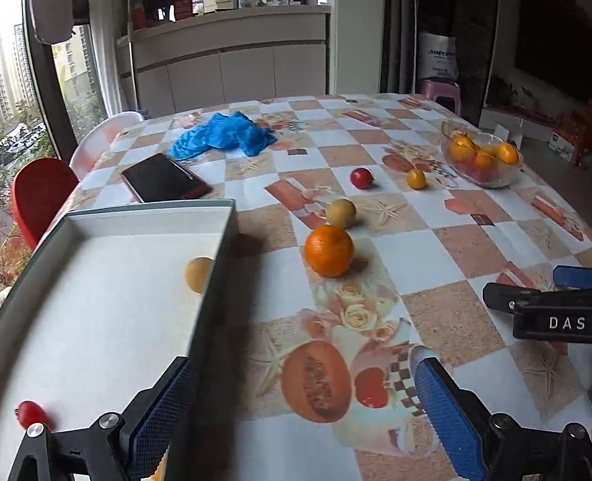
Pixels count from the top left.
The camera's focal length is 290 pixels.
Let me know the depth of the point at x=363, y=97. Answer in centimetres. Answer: ~63.3 cm
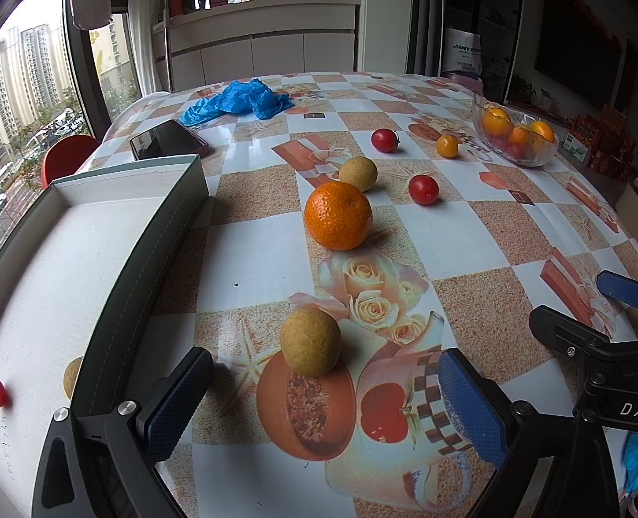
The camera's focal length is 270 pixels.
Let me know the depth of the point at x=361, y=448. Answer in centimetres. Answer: ~8.8 cm
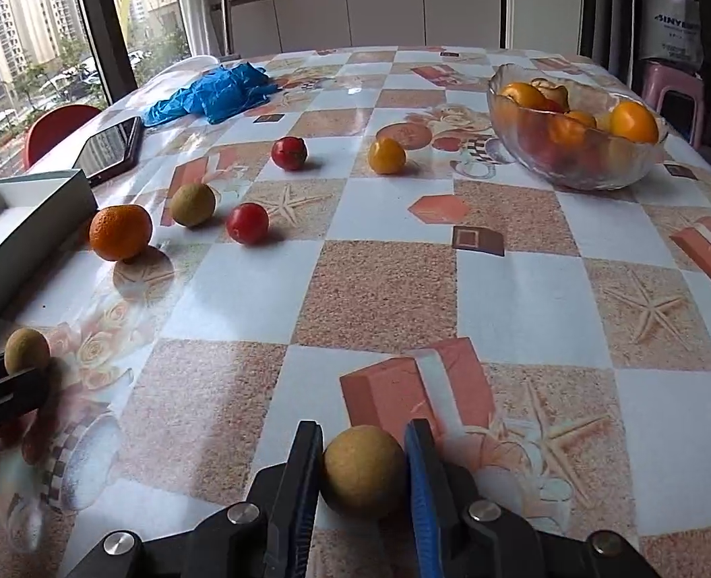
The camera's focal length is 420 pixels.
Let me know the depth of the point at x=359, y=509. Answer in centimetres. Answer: ~9.8 cm
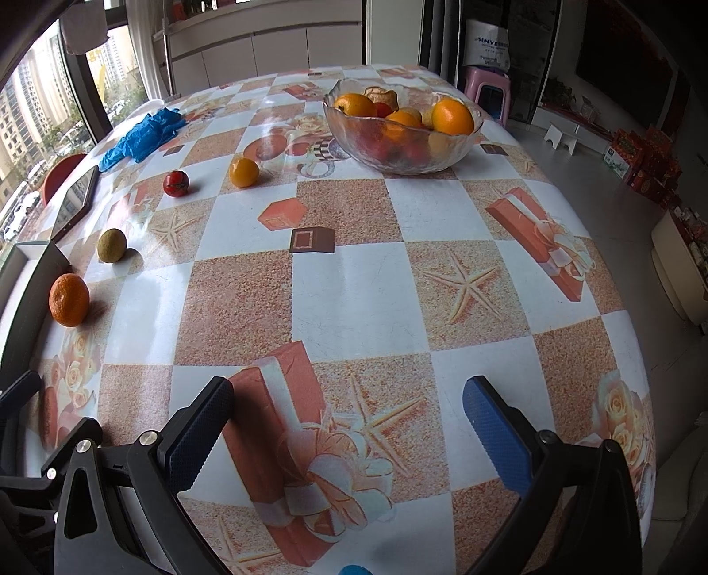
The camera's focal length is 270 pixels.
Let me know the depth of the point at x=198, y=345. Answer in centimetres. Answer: ~12.3 cm
